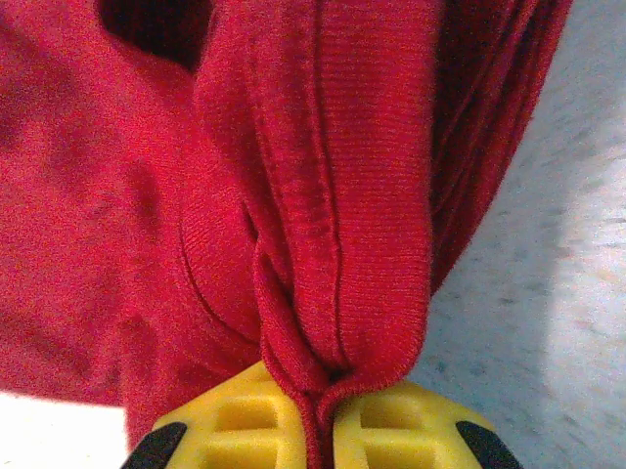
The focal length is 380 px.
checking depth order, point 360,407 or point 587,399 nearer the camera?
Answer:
Between point 360,407 and point 587,399, the one closer to the camera is point 360,407.
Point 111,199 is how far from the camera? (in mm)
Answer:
Point 111,199 sits 134 mm from the camera.
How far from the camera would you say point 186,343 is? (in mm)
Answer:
The distance between the camera and point 186,343 comes out to 114 mm.
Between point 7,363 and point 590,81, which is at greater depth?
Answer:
Comparing point 7,363 with point 590,81, the object at greater depth is point 7,363.
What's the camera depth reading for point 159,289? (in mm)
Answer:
The depth of point 159,289 is 124 mm.
